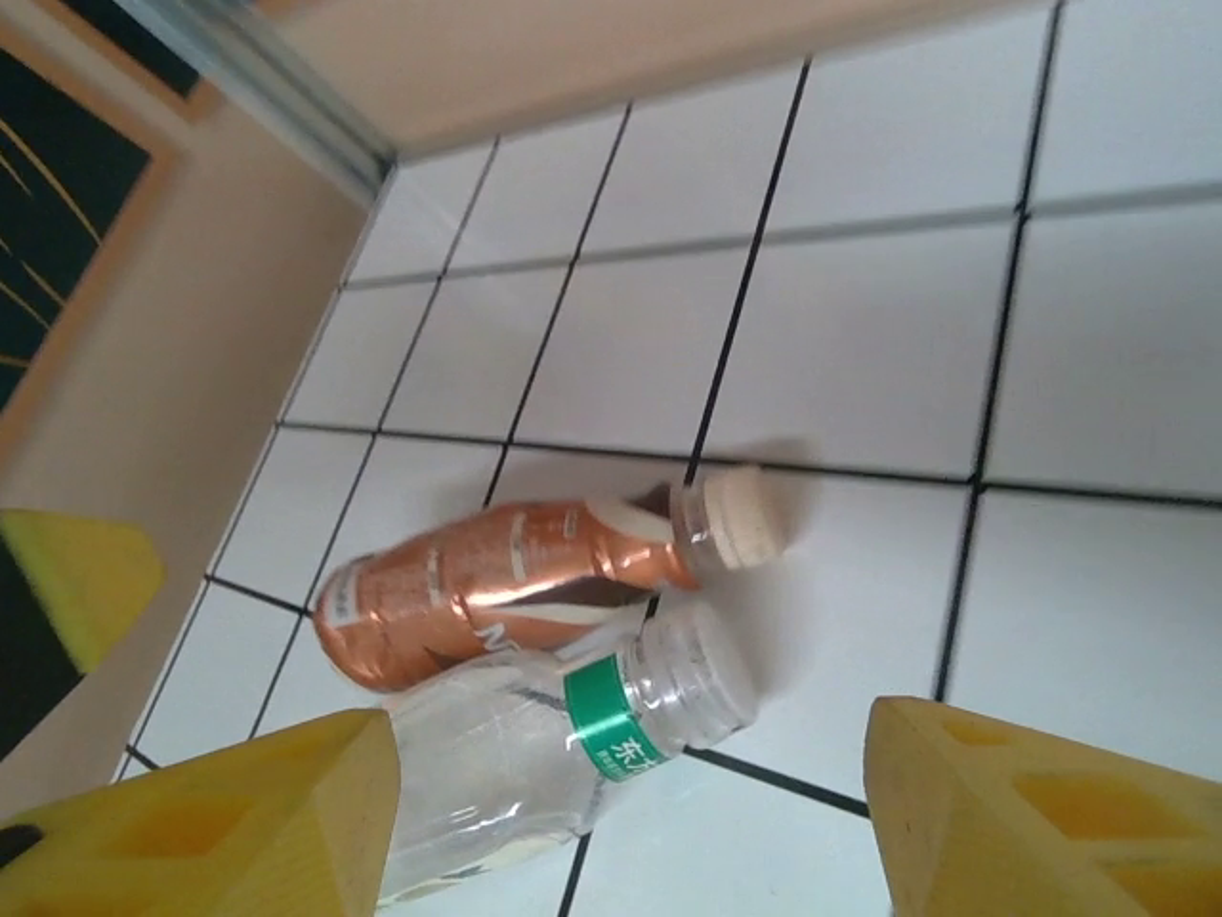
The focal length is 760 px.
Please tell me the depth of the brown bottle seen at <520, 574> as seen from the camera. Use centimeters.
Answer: 24.3 centimeters
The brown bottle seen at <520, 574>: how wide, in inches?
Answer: 2.0 inches
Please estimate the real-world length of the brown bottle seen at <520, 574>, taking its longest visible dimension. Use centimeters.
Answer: 16.3 centimeters
